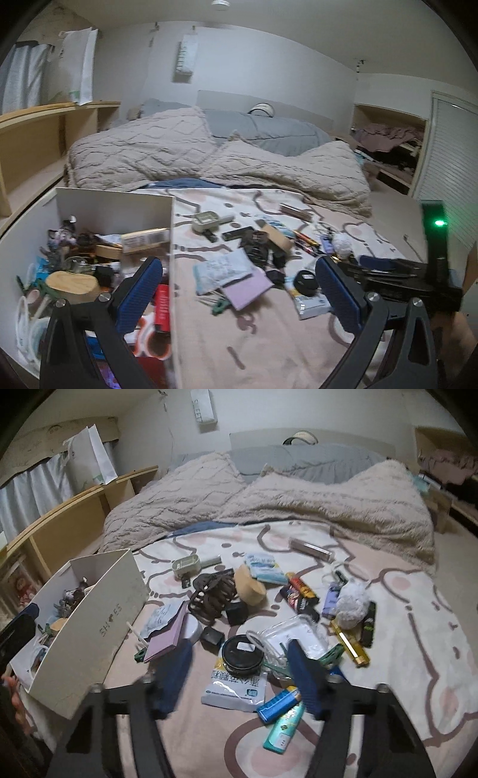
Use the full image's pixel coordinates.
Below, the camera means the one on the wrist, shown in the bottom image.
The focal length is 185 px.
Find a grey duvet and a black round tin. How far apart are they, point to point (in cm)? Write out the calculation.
Grey duvet: pixel (299, 460), depth ≈ 63.9 cm
Black round tin: pixel (242, 655), depth ≈ 19.5 cm
Gap in the image plane ≈ 71.5 cm
Depth gap = 63.9 − 19.5 = 44.4 cm
Total distance = √(gap in the image plane² + depth gap²) = √(71.5² + 44.4²) = 84.2 cm
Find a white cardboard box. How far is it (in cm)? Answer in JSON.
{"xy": [99, 616], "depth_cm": 21.5}
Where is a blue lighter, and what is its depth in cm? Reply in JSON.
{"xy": [278, 703], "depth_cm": 15.5}
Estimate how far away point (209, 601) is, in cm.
26.3
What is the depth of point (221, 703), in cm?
17.2
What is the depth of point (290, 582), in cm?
29.7
